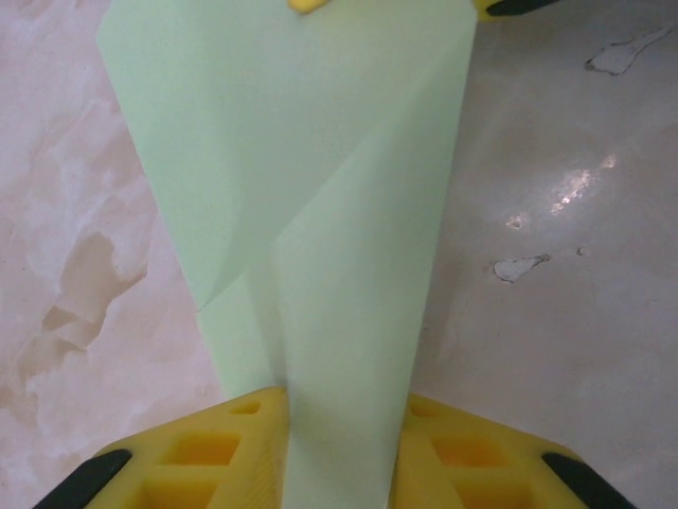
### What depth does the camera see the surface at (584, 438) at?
9.2 centimeters

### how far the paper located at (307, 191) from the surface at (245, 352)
4.7 centimeters

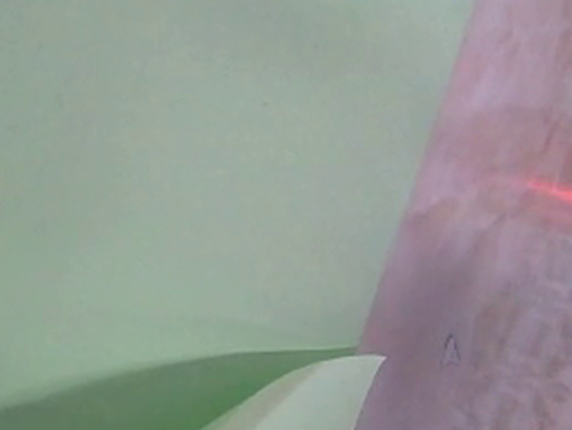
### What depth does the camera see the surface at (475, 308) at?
20.0 centimeters

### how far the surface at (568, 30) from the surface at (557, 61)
0.6 centimeters

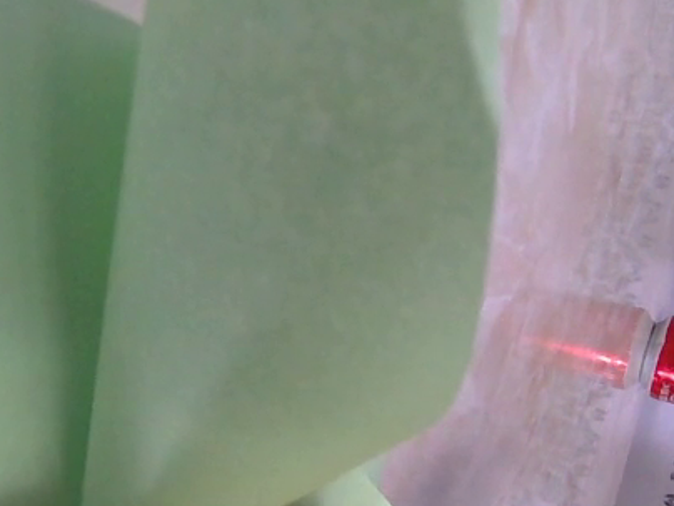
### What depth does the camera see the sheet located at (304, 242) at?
6.3 centimeters

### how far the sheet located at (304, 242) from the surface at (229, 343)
1.2 centimeters

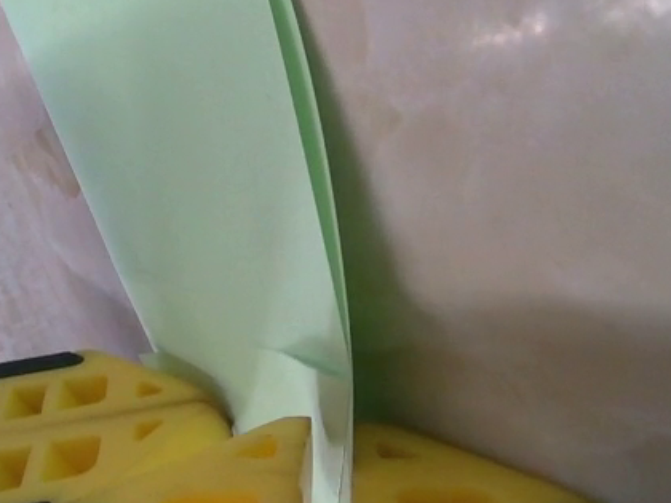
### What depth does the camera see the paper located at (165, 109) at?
10.7 centimeters

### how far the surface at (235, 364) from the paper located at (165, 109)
5.1 centimeters

